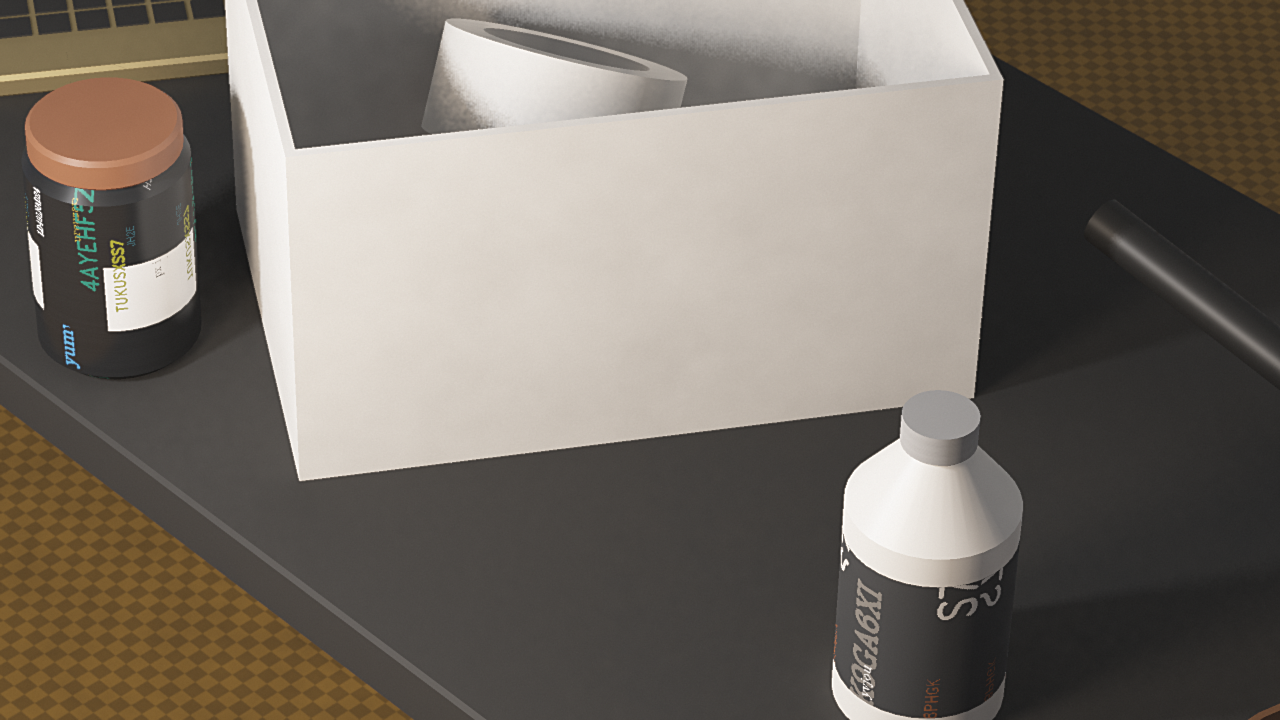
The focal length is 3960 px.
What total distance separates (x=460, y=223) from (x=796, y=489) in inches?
7.57

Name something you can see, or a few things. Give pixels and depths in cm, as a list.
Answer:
- bottle [927,572]: 152.0 cm

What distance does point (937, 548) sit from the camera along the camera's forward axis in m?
1.516

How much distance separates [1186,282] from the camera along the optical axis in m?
1.714

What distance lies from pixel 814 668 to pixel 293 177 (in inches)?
11.42

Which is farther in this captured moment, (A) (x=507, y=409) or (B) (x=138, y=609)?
(B) (x=138, y=609)

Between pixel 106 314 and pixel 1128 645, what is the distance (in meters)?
0.462

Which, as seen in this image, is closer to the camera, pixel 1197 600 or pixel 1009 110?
pixel 1197 600

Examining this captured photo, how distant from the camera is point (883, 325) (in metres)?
1.713

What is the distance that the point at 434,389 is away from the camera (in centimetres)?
168.2

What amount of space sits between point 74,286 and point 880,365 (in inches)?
13.82

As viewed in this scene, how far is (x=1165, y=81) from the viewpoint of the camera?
10.154ft

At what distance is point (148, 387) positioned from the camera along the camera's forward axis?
1745 millimetres

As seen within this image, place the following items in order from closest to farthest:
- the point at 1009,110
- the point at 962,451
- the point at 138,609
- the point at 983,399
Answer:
the point at 962,451, the point at 983,399, the point at 1009,110, the point at 138,609

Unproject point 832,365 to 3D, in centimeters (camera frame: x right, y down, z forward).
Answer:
(8.4, 0.2, 172.1)

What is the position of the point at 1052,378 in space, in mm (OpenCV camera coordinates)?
(183, 8, 1762)

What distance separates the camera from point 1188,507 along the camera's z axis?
1695 millimetres

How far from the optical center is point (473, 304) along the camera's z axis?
165.8 cm
